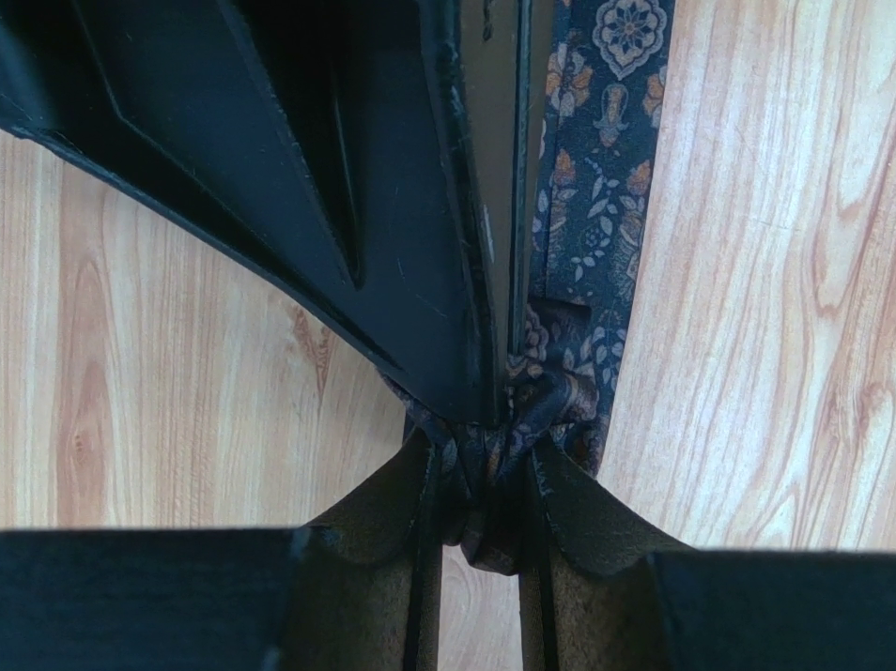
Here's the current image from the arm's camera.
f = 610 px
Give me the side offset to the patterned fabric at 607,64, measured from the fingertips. 2.8 centimeters right
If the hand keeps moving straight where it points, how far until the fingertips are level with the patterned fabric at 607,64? 5.8 centimeters
